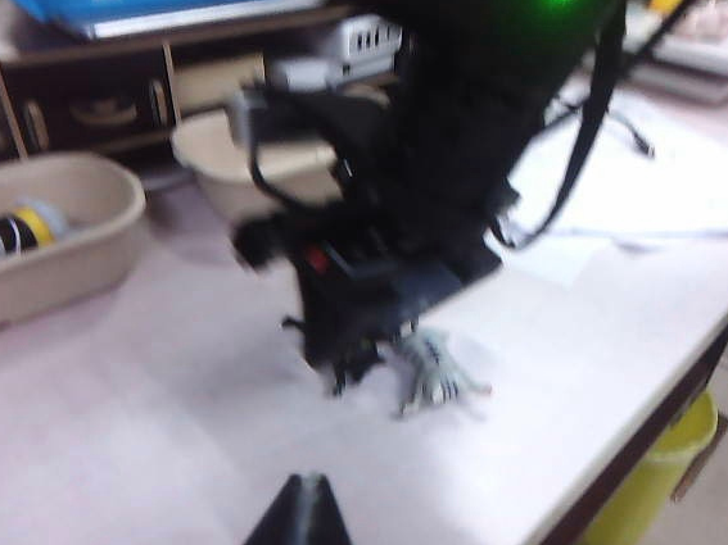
Which is the far one, the spot at pixel (668, 352) or the spot at pixel (276, 159)? Answer in a sentence. Answer: Given the spot at pixel (668, 352) and the spot at pixel (276, 159), the farther one from the lens is the spot at pixel (276, 159).
Which object has the greater depth, the spot at pixel (542, 184) or the spot at pixel (32, 96)? Answer in a sentence. Answer: Of the spot at pixel (542, 184) and the spot at pixel (32, 96), the more distant from the viewpoint is the spot at pixel (542, 184).
Can you estimate how far the spot at pixel (276, 159) is from the spot at pixel (542, 184)? Answer in a sentence. Answer: The actual distance between the spot at pixel (542, 184) and the spot at pixel (276, 159) is close to 22 cm.
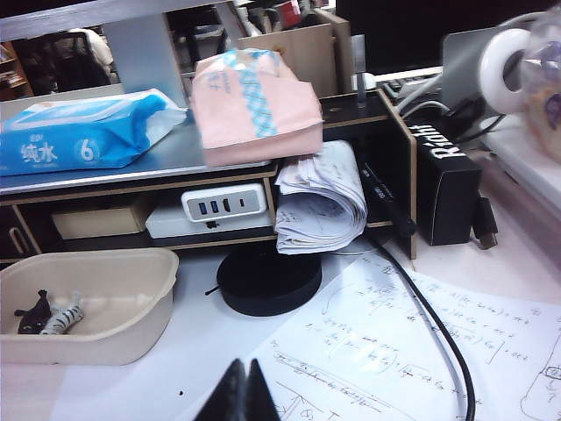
Which is the far one, the spot at pixel (427, 41) or the spot at pixel (437, 309)? Answer in a sentence. Answer: Given the spot at pixel (427, 41) and the spot at pixel (437, 309), the farther one from the lens is the spot at pixel (427, 41).
Which object has the greater depth, the spot at pixel (155, 403) or the spot at pixel (147, 288)? Answer in a sentence. Answer: Of the spot at pixel (155, 403) and the spot at pixel (147, 288), the more distant from the viewpoint is the spot at pixel (147, 288).
Can you estimate how far the spot at pixel (155, 403) is from the spot at pixel (411, 103)? Answer in a sentence. Answer: The actual distance between the spot at pixel (411, 103) and the spot at pixel (155, 403) is close to 51 cm.
